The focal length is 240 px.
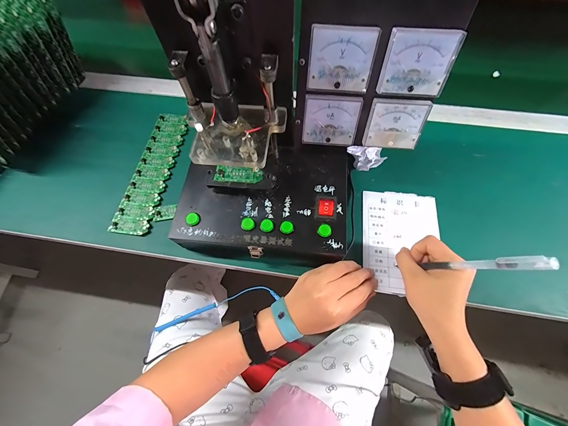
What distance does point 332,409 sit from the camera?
1.338 ft

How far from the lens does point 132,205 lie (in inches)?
14.48

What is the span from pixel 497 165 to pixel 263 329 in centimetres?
43.3

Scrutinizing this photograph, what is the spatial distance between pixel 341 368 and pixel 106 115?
633 millimetres

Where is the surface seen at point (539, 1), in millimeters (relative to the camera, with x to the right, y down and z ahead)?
(549, -455, 523)

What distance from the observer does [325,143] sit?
312 mm

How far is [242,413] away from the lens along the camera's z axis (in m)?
0.40

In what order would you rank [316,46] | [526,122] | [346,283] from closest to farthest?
[316,46], [346,283], [526,122]

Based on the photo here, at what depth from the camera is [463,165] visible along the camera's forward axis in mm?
389

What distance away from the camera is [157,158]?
0.40m

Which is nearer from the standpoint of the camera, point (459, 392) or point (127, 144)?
point (459, 392)

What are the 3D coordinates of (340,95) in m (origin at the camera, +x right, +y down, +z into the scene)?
(0.064, -0.133, 0.276)

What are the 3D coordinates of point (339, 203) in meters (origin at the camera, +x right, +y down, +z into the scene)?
(0.071, -0.012, 0.312)

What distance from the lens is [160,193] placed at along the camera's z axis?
0.38m

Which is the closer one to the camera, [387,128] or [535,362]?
[387,128]

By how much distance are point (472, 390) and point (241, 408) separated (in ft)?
1.13

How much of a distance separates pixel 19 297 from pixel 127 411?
1094 millimetres

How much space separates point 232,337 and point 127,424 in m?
0.12

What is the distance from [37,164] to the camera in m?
0.40

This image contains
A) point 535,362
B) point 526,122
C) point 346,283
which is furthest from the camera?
point 535,362

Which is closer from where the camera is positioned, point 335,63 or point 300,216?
point 335,63

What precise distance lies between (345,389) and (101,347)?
0.97 m

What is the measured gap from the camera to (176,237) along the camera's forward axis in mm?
302
